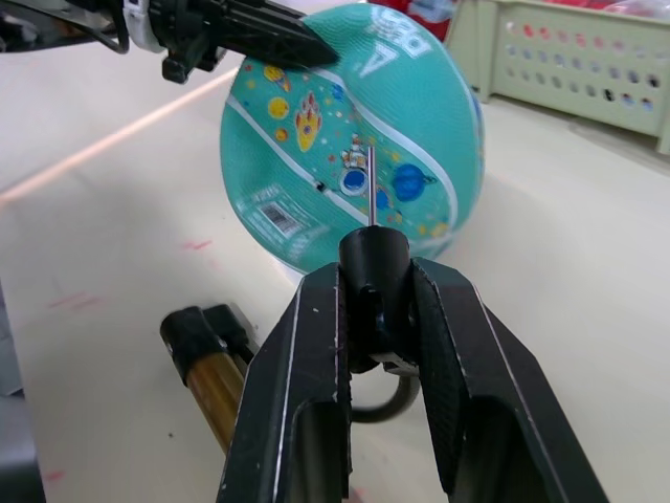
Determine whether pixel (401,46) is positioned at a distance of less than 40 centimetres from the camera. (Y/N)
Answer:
Y
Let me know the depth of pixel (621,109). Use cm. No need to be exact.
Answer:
Roughly 42 centimetres.
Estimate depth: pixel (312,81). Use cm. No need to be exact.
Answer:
26 centimetres, roughly.
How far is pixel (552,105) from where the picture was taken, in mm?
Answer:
Its depth is about 466 millimetres.
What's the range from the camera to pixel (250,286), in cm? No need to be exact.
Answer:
Approximately 30 centimetres.
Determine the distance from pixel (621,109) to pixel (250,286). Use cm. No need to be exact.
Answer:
Around 42 centimetres.
